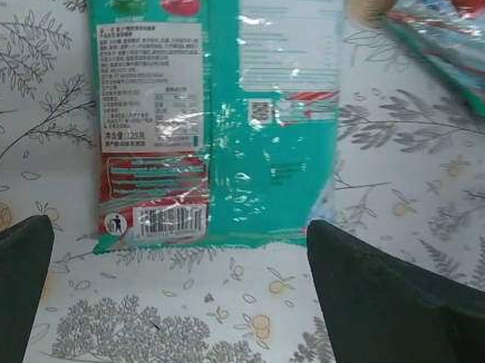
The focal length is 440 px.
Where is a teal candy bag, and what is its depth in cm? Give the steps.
Pixel: (216, 8)
Edges: (95, 79), (338, 79)
Apparent size = 338 - 95 = 243 px
Real size ≈ 12.2 cm
Distance from the camera = focal length · real size / apparent size = 440 · 12.2 / 243 = 22.1 cm
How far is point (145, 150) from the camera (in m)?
0.21
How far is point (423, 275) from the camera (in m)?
0.10
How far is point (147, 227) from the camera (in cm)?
21.6
